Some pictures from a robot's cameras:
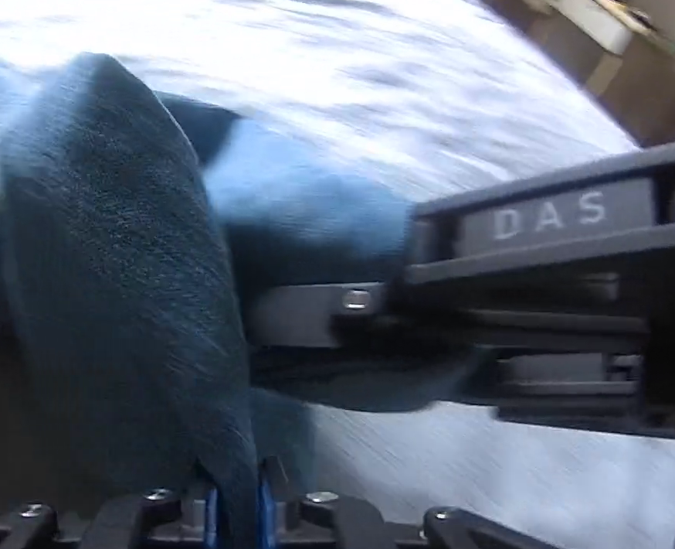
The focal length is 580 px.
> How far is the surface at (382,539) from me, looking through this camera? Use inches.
3.4 inches
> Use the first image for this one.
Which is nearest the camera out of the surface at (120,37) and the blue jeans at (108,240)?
The blue jeans at (108,240)
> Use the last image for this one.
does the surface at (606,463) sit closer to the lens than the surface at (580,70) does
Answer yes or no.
Yes
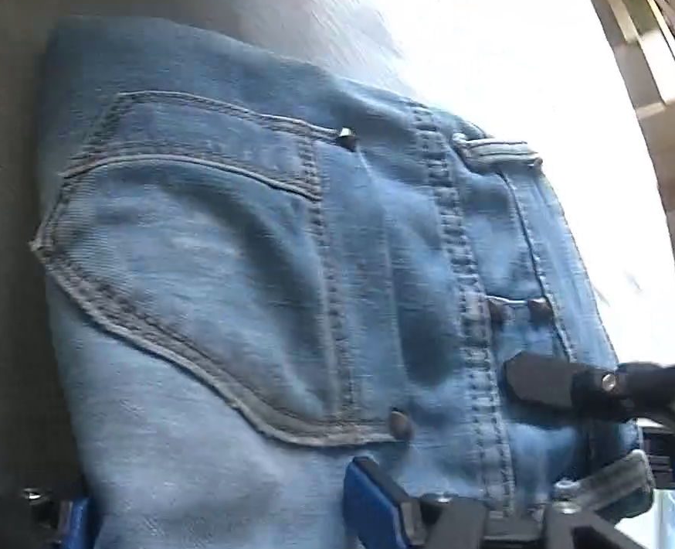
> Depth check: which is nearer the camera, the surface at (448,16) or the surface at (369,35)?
The surface at (369,35)
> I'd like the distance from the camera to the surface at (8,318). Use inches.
6.3 inches
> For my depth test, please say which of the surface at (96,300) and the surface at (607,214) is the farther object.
The surface at (607,214)
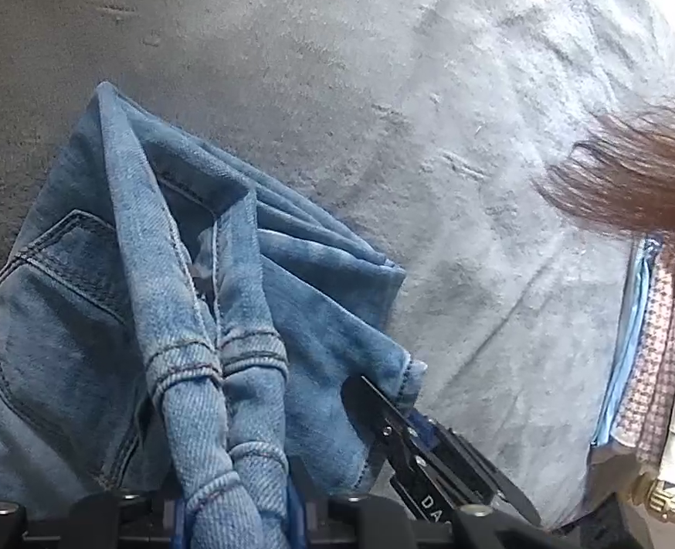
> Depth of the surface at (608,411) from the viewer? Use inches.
26.2 inches
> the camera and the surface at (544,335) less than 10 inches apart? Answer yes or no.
No
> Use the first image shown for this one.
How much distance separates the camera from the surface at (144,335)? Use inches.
5.4 inches
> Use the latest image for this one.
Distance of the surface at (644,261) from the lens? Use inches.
25.6 inches
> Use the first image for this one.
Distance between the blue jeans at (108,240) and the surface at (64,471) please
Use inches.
5.6 inches
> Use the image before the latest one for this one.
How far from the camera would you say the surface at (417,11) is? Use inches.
17.1 inches
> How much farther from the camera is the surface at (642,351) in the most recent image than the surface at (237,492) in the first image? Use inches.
20.3 inches
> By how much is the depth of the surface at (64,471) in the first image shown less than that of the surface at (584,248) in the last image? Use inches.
13.8 inches
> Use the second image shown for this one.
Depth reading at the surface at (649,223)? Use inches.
35.7 inches
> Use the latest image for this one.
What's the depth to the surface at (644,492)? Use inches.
36.7 inches
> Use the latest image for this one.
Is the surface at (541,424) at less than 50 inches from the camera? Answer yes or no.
Yes
